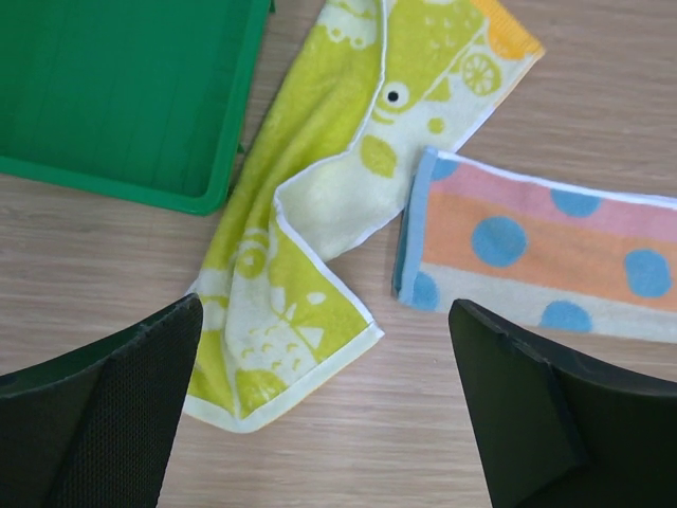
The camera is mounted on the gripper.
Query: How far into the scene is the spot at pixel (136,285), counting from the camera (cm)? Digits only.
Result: 33.7
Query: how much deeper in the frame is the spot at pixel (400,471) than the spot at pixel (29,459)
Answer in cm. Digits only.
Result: 27.9
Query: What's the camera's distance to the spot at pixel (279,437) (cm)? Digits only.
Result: 33.7
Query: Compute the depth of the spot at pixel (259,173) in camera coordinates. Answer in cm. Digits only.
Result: 33.7
